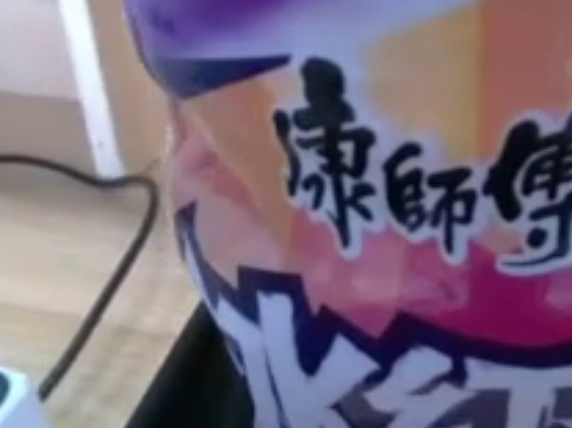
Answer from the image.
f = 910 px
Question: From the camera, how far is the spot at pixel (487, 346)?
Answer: Roughly 7.2 cm from the viewpoint.

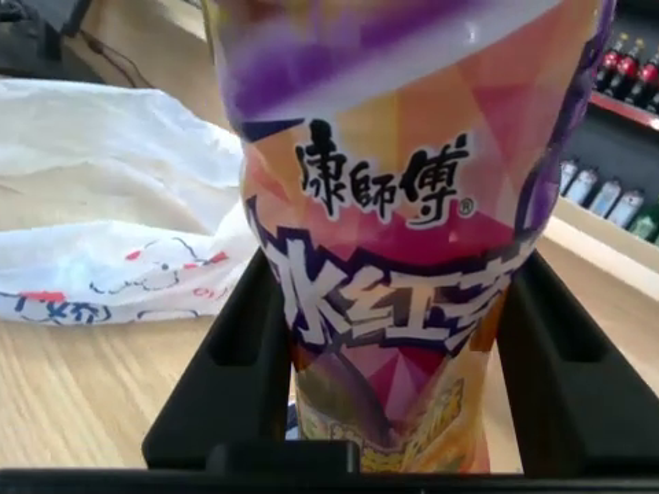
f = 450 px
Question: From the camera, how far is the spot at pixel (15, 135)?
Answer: Roughly 43.8 cm from the viewpoint.

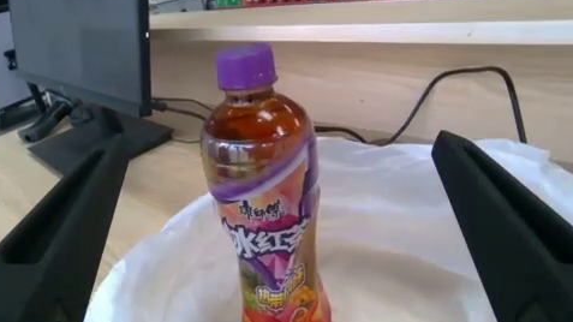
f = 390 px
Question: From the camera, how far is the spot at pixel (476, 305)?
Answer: Roughly 28.9 cm from the viewpoint.

